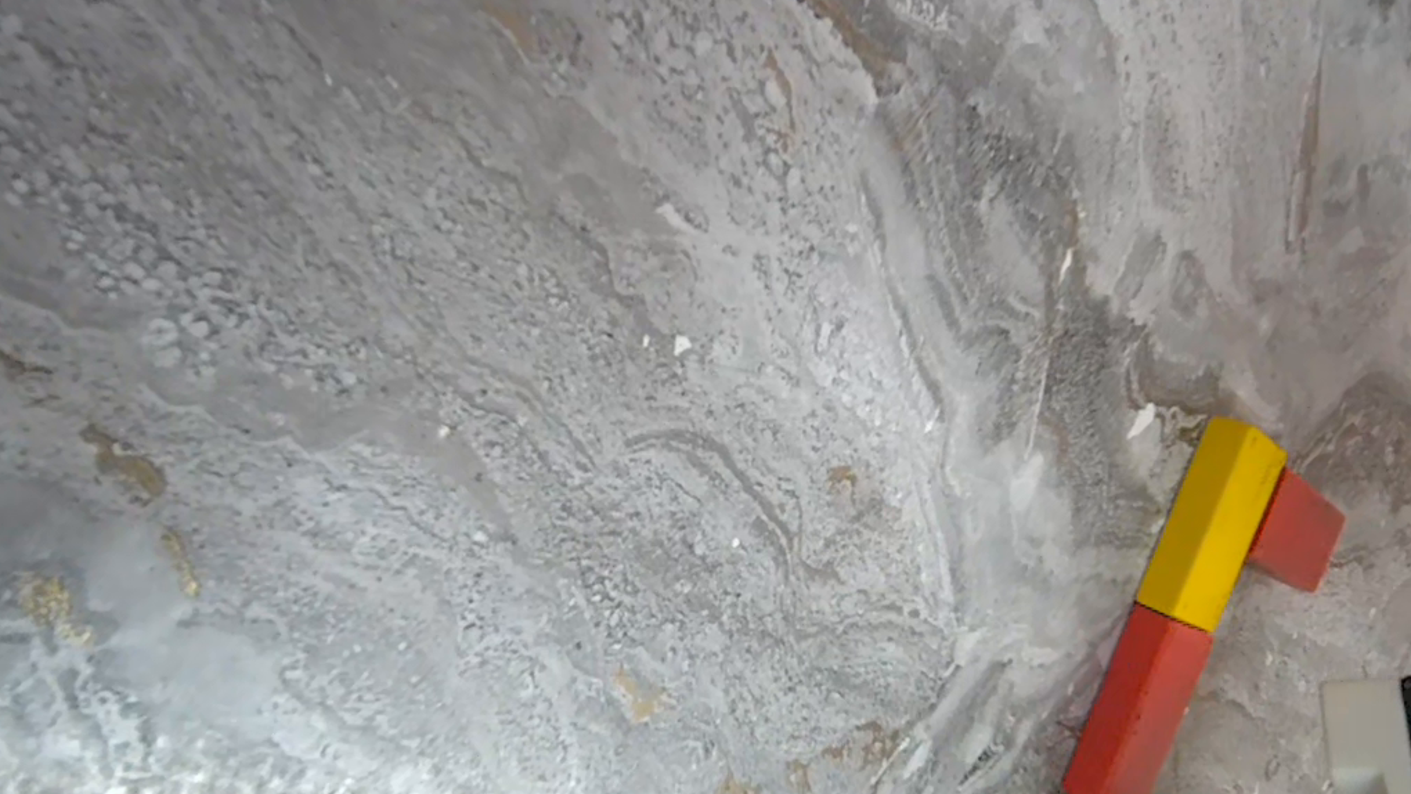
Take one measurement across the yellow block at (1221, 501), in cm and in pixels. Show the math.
Real size ≈ 5.9 cm
Endpoints: (1171, 618), (1253, 427)
Size in pixels = √((1253 − 1171)² + (618 − 427)²) = 208 px
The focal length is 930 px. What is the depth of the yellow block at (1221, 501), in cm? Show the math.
Distance = focal length × real size / size in pixels = 930 × 5.9 / 208 = 26.4 cm
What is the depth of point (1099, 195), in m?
0.23
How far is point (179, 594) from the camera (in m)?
0.13
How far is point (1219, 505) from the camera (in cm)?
28.0
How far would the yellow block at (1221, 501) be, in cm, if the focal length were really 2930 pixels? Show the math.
Distance = focal length × real size / size in pixels = 2930 × 5.9 / 208 = 83.1 cm
